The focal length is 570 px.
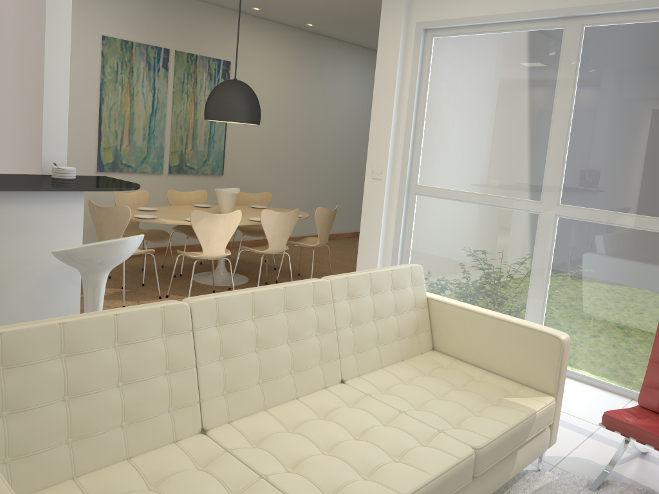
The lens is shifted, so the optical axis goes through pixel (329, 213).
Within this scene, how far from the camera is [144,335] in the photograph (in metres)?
2.04

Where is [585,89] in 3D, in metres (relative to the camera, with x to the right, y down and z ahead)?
(1.86, -0.90, 4.14)

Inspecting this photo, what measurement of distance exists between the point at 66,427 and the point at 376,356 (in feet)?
5.09

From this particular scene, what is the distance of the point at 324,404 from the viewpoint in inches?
97.8

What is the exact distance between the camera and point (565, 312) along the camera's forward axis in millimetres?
4282

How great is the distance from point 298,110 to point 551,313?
522 cm

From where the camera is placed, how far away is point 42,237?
3123mm

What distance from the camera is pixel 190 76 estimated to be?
7.10 metres

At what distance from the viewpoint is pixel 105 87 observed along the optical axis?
635 centimetres

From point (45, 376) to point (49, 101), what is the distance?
239 cm

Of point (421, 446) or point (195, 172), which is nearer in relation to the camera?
point (421, 446)

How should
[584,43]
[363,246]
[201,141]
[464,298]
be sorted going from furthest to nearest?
[201,141], [363,246], [464,298], [584,43]

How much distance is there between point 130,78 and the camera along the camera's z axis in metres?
6.55

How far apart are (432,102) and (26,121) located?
3.20 metres

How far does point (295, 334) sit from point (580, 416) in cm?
218

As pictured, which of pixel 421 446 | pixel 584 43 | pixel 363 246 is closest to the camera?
pixel 421 446

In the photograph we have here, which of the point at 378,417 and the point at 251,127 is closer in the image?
the point at 378,417

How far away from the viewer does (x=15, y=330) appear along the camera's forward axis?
5.73ft

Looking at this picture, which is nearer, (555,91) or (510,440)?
(510,440)

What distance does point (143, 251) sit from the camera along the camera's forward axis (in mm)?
5077

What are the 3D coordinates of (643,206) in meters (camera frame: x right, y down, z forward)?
(2.15, -0.05, 3.90)

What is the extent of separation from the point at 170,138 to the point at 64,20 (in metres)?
3.43

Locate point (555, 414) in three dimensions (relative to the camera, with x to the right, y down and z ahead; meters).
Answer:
(1.12, 1.00, 2.83)
